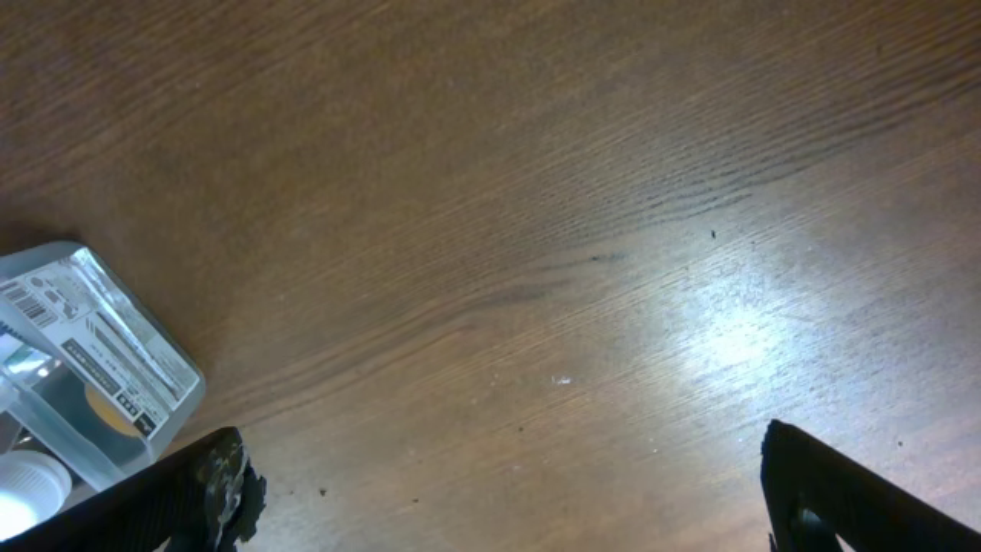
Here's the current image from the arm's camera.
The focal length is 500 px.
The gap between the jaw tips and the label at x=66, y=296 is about 9 inches.
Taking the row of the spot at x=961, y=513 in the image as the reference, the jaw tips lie above it.
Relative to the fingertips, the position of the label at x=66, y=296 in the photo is higher.
